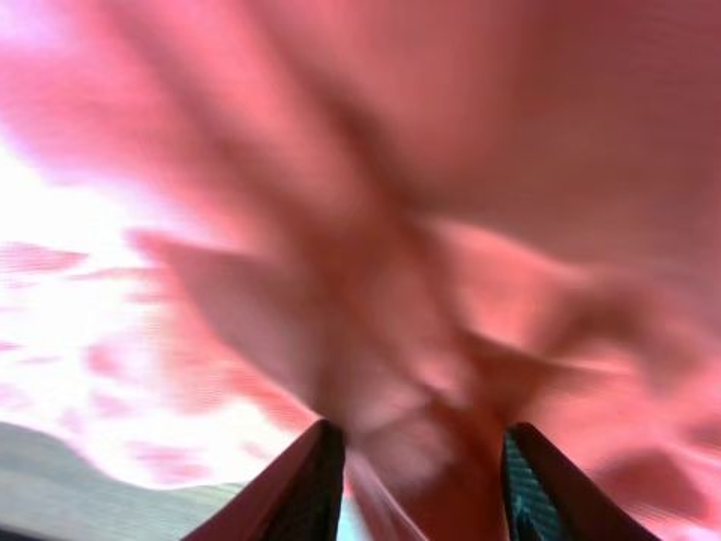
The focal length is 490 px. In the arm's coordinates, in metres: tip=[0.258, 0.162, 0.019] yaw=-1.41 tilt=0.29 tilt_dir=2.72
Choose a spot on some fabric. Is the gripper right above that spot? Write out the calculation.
Fabric: at (422, 220)
Spot straight below the gripper: (434, 370)
Error right in the picture ≈ -0.003 m
Error up in the picture ≈ 0.037 m
Picture right, in the arm's axes = (cos(yaw), sin(yaw)) = (cos(-1.41), sin(-1.41)) = (0.160, -0.987)
Picture up, in the arm's axes = (-sin(yaw), cos(yaw)) = (0.987, 0.160)
Move = error right · picture right + error up · picture up = -0.003 · (0.160, -0.987) + 0.037 · (0.987, 0.160) = (0.036, 0.009) m
Goal = tip + move = (0.258, 0.162) + (0.036, 0.009) = (0.294, 0.171) m
Length of the move = √(0.036² + 0.009²) = 0.037 m
Lined up (within 0.02 m)? 0.037 ≥ 0.02, so no
